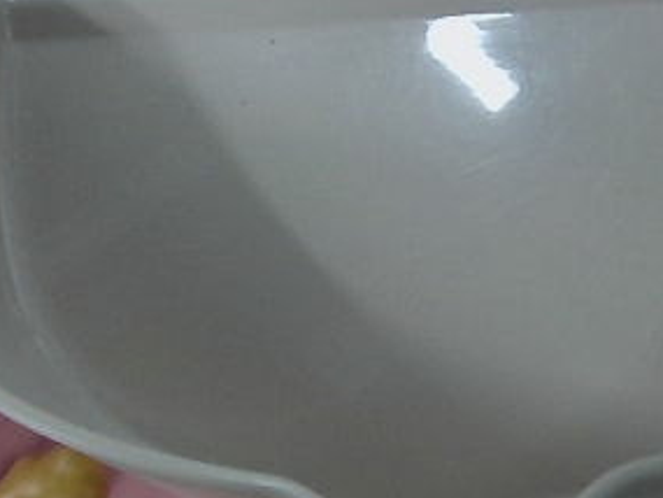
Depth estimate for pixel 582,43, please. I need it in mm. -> 251 mm
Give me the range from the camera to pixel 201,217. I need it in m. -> 0.246 m
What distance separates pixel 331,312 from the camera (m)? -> 0.235 m
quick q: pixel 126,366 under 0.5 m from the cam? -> yes
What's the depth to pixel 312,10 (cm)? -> 25.7 cm
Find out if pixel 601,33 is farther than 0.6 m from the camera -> no
